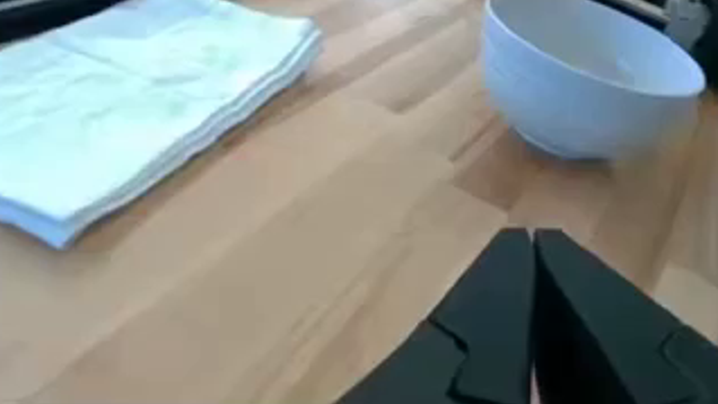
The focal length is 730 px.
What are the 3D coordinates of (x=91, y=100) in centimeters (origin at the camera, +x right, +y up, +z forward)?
(-13.0, 5.1, 38.3)

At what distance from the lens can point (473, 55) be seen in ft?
1.88

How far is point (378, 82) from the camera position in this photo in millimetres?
491

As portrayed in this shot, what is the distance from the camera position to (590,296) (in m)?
0.08

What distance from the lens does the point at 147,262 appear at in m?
0.31

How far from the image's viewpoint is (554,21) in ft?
1.64

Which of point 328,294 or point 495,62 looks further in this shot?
point 495,62

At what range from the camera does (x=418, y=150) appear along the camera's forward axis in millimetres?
435

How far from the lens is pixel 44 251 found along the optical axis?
0.31 meters

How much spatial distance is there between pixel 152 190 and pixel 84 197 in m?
0.03

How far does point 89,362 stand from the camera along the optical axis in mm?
272

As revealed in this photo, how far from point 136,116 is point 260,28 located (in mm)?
131

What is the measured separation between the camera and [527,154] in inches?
18.13

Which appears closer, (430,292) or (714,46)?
(430,292)

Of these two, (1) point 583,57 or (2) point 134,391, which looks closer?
(2) point 134,391

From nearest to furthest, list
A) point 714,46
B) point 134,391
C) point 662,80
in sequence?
point 134,391
point 662,80
point 714,46

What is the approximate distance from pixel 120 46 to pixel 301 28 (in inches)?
4.34

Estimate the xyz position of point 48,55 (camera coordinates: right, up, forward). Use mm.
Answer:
(-159, 78, 406)

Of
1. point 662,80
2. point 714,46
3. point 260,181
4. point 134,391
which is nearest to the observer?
point 134,391

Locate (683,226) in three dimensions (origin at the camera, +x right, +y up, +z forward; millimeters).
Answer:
(202, -16, 433)

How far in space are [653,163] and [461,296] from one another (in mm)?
462

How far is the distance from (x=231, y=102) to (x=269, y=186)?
6.2cm

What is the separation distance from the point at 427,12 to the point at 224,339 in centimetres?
41.0
